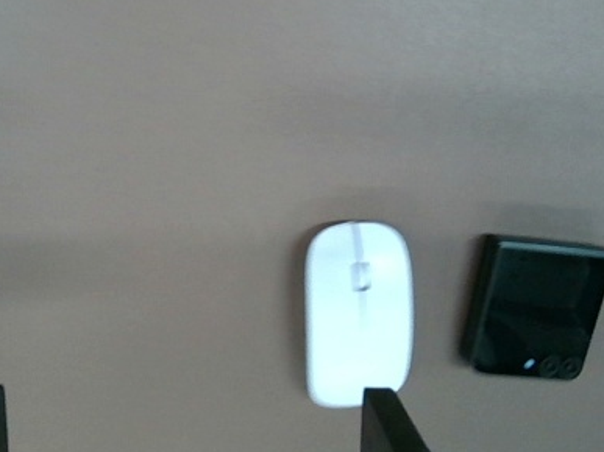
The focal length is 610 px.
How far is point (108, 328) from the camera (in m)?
0.342
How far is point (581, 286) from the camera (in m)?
0.352
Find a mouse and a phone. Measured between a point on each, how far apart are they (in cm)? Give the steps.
Mouse: pixel (359, 312), depth ≈ 32.8 cm
Phone: pixel (537, 307), depth ≈ 35.3 cm
Offset in the image plane ≈ 11.0 cm
Depth offset = 35.3 - 32.8 = 2.5 cm
Distance = √(offset in the image plane² + depth offset²) = √(11.0² + 2.5²) = 11.3 cm
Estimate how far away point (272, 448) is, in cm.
36.8
